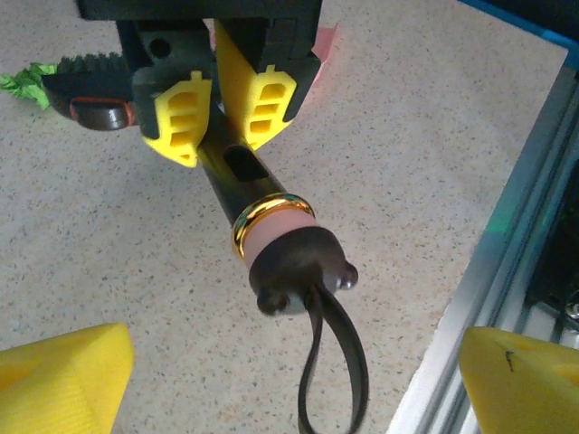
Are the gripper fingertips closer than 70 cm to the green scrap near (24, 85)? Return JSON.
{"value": true}
